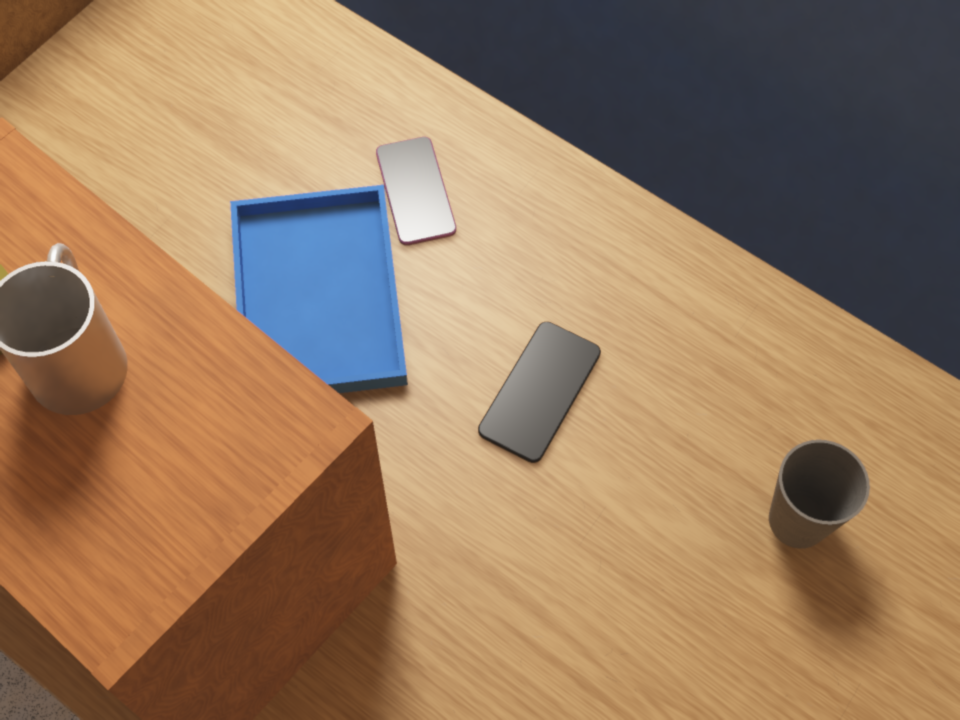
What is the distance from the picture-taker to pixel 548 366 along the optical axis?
4.721ft

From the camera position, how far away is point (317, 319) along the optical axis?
1469 millimetres

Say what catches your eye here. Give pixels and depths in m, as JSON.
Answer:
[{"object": "tray", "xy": [323, 283], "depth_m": 1.490}, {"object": "cup", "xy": [817, 492], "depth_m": 1.361}]

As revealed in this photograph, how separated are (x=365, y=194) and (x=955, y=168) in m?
0.68

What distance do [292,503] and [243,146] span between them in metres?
0.71

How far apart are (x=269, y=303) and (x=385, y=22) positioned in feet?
2.37

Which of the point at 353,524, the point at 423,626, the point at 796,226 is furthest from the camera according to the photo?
the point at 796,226

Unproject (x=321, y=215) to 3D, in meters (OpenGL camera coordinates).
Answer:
(-0.187, 0.170, -1.531)

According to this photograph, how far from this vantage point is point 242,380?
103.2 centimetres

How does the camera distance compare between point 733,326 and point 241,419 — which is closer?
point 241,419

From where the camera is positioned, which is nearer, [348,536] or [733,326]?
[348,536]

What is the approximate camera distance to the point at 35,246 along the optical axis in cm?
108.6

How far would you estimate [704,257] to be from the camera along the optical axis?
1.51 meters

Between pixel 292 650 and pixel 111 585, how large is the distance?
0.31 metres

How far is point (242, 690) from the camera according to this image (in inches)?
46.67

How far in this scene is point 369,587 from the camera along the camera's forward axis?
4.320 feet

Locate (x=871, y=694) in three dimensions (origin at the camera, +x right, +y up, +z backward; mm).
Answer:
(388, -332, -1289)

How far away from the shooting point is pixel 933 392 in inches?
56.56
